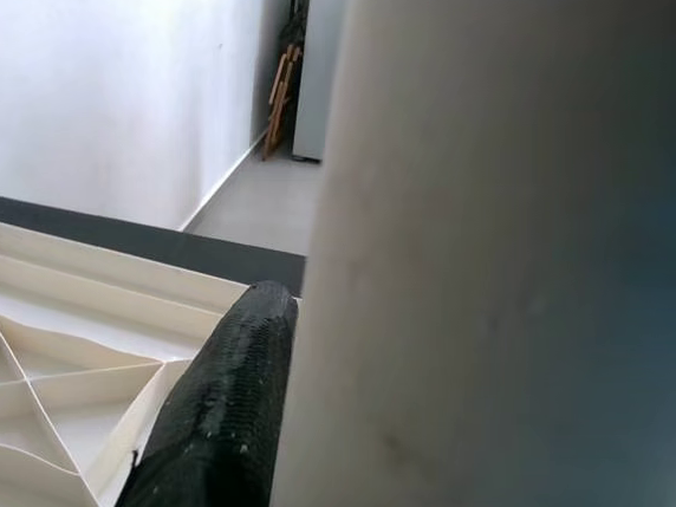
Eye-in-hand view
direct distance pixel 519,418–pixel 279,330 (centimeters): 4
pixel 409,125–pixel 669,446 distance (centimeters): 5
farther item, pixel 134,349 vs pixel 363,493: pixel 134,349
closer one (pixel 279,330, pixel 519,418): pixel 519,418
